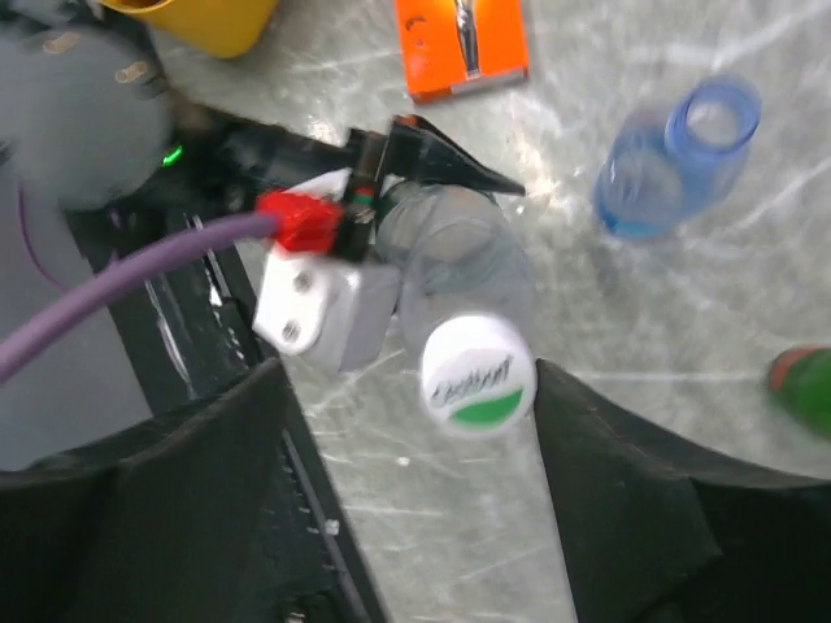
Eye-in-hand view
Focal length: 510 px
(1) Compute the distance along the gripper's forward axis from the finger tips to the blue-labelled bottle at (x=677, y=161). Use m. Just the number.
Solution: 0.112
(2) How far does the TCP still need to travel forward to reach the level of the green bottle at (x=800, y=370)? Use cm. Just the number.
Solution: 11.1
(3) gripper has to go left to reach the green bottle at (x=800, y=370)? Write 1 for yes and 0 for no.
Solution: 0
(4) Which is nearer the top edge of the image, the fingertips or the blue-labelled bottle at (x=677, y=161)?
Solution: the blue-labelled bottle at (x=677, y=161)
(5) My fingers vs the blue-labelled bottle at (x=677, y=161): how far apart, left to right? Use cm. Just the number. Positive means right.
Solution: +11.5
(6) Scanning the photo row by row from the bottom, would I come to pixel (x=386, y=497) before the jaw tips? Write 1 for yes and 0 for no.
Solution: 1
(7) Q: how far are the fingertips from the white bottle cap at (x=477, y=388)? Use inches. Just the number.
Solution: 0.9
